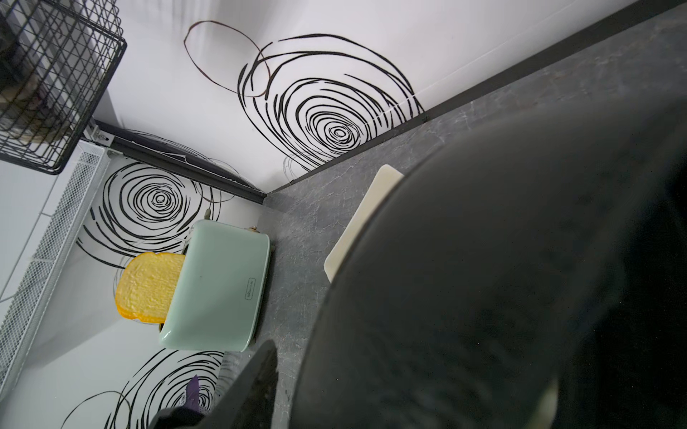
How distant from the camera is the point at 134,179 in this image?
0.656 m

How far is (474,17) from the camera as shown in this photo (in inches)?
9.85

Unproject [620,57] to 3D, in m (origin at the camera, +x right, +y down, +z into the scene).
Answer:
(0.212, -0.109, 0.180)

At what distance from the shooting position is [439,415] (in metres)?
0.060

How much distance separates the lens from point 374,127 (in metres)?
0.417

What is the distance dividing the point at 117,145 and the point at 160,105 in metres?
0.228

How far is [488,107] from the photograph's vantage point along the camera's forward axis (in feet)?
0.869

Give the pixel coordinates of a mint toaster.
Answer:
[219, 282]

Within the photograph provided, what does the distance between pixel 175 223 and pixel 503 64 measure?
0.827 meters

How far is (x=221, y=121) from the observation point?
20.55 inches

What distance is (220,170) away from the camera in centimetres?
73.3

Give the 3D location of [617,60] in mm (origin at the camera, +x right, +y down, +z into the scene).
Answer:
(212, -108, 181)

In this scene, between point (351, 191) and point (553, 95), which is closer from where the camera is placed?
point (553, 95)

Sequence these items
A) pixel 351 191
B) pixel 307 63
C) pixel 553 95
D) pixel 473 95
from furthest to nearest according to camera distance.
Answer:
pixel 351 191 > pixel 307 63 > pixel 473 95 > pixel 553 95

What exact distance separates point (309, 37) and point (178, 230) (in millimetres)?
654

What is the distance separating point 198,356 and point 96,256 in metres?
0.349

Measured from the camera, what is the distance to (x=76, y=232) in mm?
539

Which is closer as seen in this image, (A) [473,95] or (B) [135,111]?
(A) [473,95]
